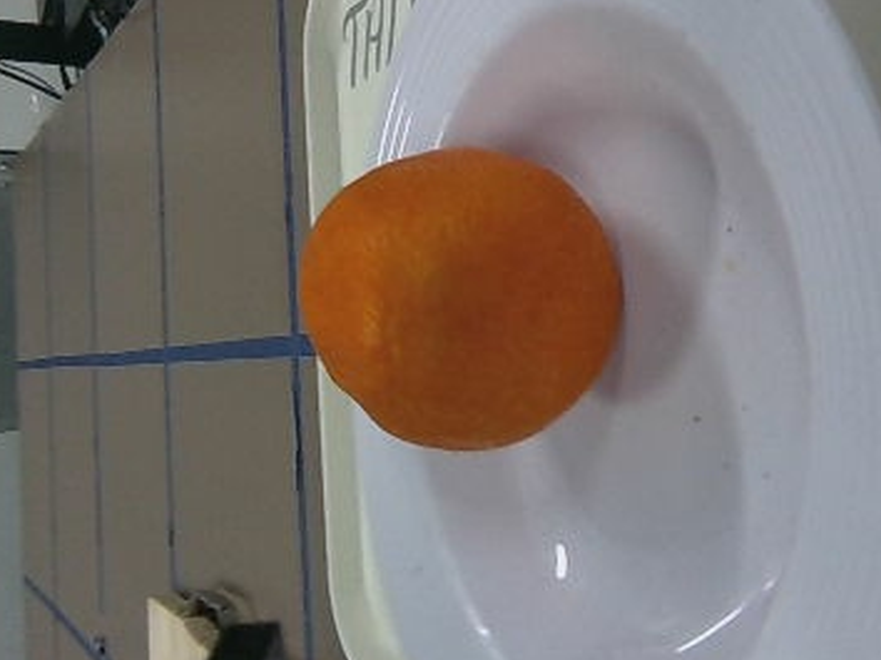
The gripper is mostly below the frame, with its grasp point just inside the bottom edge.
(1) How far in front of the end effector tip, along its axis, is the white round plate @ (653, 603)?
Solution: The white round plate @ (653, 603): 11 centimeters.
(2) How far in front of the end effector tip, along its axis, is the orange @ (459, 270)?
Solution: The orange @ (459, 270): 10 centimeters.
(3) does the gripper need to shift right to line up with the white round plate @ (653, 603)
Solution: Yes
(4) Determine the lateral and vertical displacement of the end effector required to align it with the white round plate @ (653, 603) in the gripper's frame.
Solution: The gripper should go 2 centimeters to the right and 4 centimeters down.
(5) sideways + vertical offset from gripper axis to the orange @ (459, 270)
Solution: The sideways and vertical offset from the gripper's axis to the orange @ (459, 270) is 3 centimeters to the left and 4 centimeters up.
